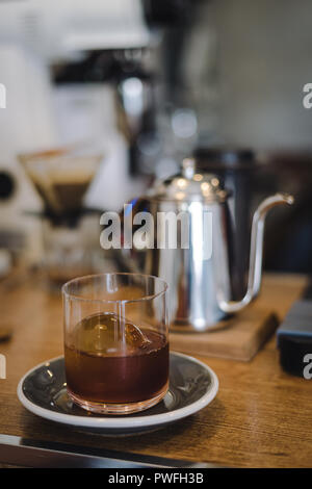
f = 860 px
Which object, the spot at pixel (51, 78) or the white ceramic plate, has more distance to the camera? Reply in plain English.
The spot at pixel (51, 78) sits farther back.
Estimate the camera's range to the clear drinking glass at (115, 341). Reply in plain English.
About 712 millimetres from the camera.
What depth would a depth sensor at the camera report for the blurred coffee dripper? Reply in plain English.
It's 1078 millimetres away.
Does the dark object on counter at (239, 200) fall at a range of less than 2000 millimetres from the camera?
yes
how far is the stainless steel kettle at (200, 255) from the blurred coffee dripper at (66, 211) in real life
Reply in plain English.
About 264 millimetres apart.
